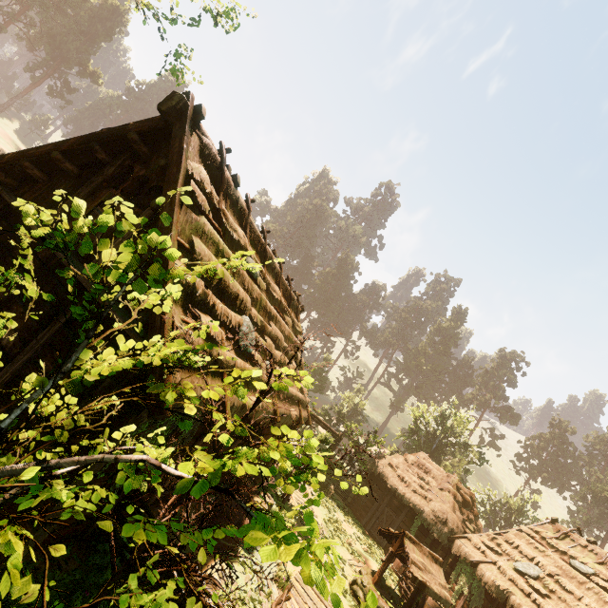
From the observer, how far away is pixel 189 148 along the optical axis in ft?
21.5

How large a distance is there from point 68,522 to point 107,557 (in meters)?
1.03

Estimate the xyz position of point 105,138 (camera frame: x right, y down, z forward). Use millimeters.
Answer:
(-4553, -3811, 6988)

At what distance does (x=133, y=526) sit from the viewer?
162 centimetres

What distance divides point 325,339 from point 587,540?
5193 cm

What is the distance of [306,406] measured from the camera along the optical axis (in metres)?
15.7

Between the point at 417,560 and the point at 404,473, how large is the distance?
1099 centimetres

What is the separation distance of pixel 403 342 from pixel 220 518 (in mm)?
61352

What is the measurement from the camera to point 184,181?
629 cm

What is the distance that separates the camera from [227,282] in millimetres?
7184

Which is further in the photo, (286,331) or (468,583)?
(468,583)

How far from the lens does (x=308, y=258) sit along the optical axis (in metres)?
67.0

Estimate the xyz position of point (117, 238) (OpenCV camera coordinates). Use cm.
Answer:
(-385, -134, 627)

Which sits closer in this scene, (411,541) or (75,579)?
(75,579)

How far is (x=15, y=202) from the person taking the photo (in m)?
2.33

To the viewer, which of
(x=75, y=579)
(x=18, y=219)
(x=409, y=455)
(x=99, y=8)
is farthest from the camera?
(x=99, y=8)

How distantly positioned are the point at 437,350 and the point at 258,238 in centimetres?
6088

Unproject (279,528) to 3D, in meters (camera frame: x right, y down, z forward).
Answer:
(-0.15, 1.39, 1.88)

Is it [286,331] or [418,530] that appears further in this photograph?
[418,530]

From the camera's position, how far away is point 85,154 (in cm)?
746

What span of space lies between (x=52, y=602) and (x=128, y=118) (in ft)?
322

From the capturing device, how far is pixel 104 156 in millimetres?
7168

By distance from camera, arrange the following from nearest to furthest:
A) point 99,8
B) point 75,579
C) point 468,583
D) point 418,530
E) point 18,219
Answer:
point 75,579 < point 18,219 < point 468,583 < point 418,530 < point 99,8
